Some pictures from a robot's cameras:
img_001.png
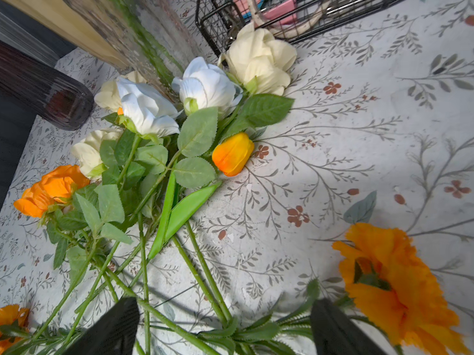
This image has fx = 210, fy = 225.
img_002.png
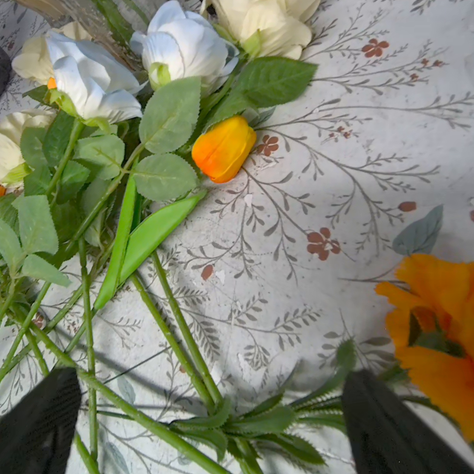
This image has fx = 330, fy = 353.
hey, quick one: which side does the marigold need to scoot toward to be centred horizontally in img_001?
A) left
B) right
A)
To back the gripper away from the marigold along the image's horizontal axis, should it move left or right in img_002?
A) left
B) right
A)
